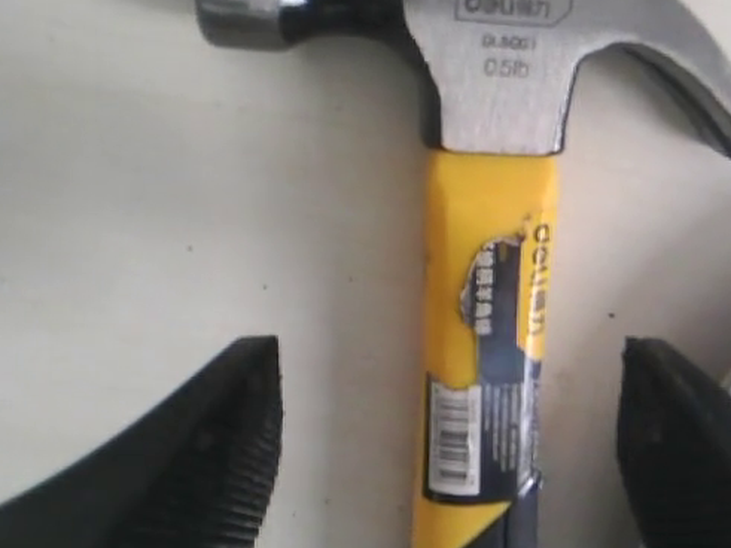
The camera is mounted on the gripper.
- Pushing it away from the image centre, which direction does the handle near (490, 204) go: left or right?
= right
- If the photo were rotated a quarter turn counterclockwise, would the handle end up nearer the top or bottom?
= top
